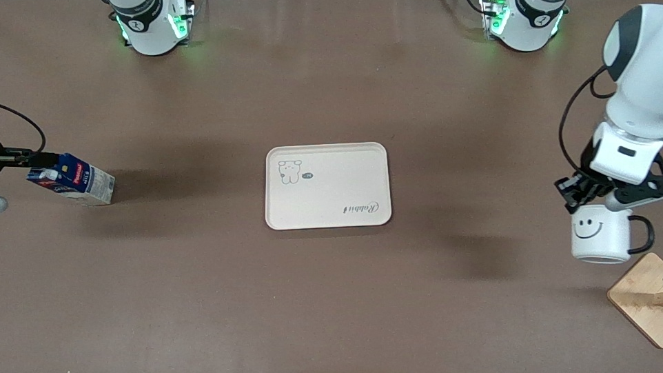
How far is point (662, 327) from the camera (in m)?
0.99
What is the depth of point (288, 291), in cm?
104.8
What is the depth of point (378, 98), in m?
1.23
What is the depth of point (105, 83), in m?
1.25
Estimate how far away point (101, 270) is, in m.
1.08
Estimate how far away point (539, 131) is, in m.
1.18
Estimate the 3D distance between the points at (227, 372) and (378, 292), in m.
0.38
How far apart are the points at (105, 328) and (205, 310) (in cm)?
22.6
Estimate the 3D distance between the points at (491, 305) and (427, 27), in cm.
78.4
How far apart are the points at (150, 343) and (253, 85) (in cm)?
69.5
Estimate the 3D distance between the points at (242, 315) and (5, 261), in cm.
59.1
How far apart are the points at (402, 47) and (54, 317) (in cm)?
110.3
